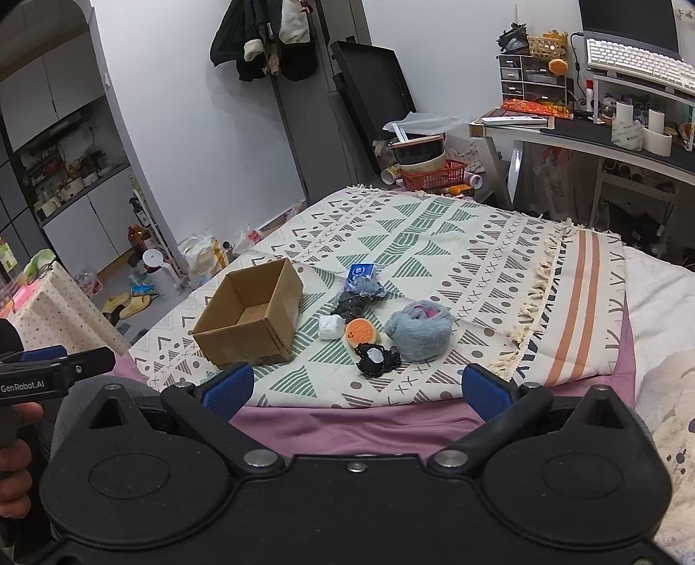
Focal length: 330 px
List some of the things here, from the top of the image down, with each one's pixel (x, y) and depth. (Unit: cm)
- orange round object: [558, 67], 64.1 cm
- black monitor: [378, 91], 104.3 cm
- red plastic basket: [452, 174], 92.4 cm
- blue packet: [360, 270], 62.5 cm
- yellow slipper: [111, 303], 169.9 cm
- yellow slipper: [137, 304], 161.9 cm
- cardboard box: [252, 317], 66.6 cm
- white crumpled tissue: [332, 327], 54.1 cm
- orange round object: [359, 331], 51.4 cm

